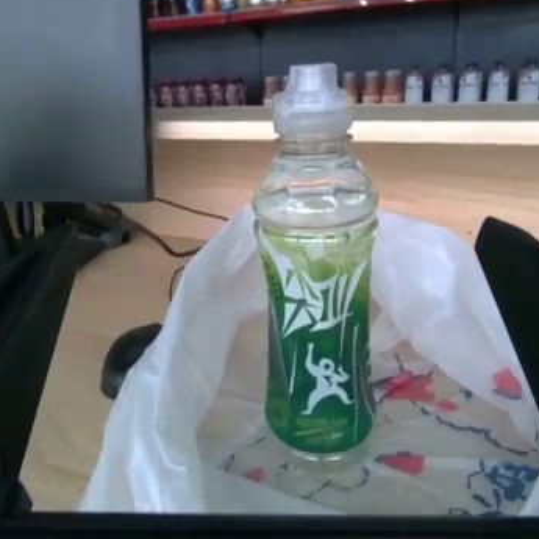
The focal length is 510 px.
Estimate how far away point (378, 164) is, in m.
0.56
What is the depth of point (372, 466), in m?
0.32
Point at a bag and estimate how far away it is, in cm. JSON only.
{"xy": [460, 458], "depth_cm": 31.7}
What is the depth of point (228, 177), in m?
0.65
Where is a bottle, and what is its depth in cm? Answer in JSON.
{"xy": [314, 203], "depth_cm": 23.4}
